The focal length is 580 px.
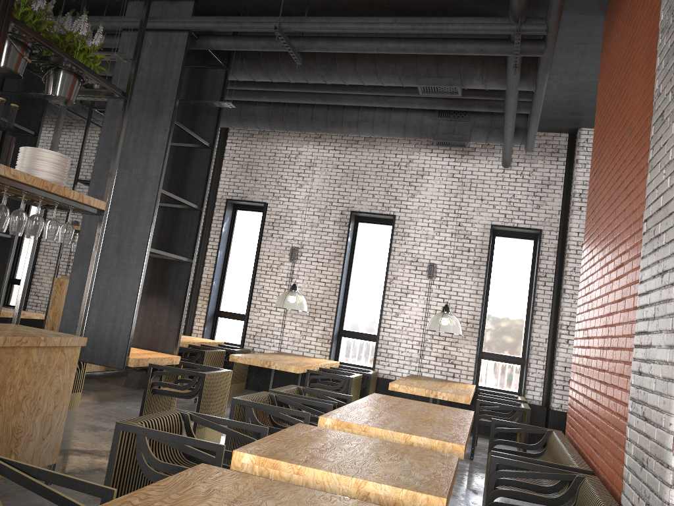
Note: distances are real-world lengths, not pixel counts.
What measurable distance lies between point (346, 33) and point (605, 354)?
4698 millimetres

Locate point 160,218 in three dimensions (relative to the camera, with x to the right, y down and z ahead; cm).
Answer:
(-214, -27, 708)

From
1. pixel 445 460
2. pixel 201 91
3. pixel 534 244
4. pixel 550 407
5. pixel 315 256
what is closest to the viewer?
pixel 445 460

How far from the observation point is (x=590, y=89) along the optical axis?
792 centimetres

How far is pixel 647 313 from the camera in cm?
294

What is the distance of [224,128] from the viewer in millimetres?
11218

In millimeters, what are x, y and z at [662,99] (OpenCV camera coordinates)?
(1744, -760, 3127)

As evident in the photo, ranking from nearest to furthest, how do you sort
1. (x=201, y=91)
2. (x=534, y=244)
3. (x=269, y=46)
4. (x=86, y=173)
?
(x=269, y=46) < (x=201, y=91) < (x=534, y=244) < (x=86, y=173)

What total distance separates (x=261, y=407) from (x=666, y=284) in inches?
115

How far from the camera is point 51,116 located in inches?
419

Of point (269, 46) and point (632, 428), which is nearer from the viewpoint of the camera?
point (632, 428)

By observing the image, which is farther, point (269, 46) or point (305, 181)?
point (305, 181)

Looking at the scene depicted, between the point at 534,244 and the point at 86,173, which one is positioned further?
the point at 86,173

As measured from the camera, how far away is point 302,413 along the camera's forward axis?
4.35m

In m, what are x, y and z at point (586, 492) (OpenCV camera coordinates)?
(1.42, 1.43, 3.32)

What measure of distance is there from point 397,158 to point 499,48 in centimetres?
470

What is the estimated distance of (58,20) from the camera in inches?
161

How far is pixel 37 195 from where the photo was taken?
3.77 m

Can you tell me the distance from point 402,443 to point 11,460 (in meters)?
2.41

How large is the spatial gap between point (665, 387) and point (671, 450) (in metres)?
0.27

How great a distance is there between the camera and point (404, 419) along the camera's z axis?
14.8 ft

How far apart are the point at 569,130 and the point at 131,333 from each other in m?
7.37

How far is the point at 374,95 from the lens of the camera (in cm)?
819
